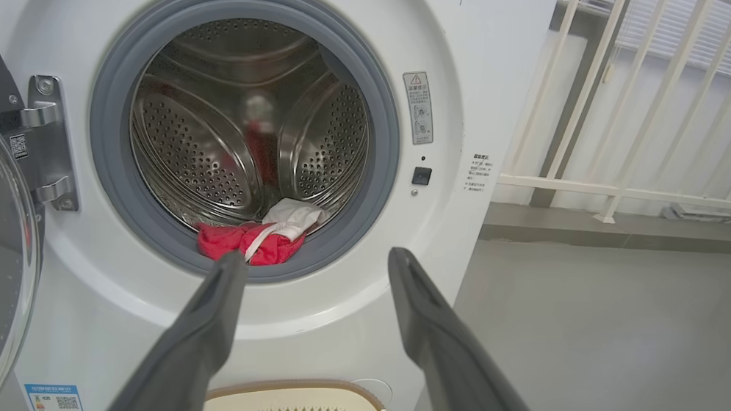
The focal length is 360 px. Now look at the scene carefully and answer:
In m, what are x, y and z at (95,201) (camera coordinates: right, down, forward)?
(-0.287, -0.004, 0.349)

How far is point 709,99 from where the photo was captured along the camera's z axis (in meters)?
1.605

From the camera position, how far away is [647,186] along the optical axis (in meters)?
1.741

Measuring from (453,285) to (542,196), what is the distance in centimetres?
140.1

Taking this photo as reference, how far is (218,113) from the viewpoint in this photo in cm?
67.2

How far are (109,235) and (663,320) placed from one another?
1.388 m

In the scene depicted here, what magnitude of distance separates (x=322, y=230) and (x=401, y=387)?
0.290 m

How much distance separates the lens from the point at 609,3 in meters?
1.334

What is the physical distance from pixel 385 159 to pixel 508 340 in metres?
0.693

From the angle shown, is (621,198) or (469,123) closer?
(469,123)

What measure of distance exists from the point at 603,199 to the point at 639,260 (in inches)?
14.40

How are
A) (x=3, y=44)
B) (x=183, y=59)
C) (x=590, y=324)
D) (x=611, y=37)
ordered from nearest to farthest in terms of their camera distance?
(x=3, y=44) < (x=183, y=59) < (x=590, y=324) < (x=611, y=37)

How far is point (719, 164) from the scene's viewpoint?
5.830 feet

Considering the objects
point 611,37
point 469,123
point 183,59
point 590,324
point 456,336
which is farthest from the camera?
point 611,37

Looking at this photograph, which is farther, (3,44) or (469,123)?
(469,123)

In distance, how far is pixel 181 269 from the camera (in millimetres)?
411

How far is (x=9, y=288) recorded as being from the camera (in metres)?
0.210

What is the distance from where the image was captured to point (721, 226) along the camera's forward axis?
182.1 cm

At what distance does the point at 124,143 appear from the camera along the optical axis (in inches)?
13.66

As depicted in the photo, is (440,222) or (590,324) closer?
(440,222)

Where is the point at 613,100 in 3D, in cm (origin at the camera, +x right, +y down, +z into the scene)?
(101.0, -43.0, 152.3)

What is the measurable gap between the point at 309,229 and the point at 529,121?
1.195 m

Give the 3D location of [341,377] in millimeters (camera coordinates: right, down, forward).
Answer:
(-35, 254, 528)
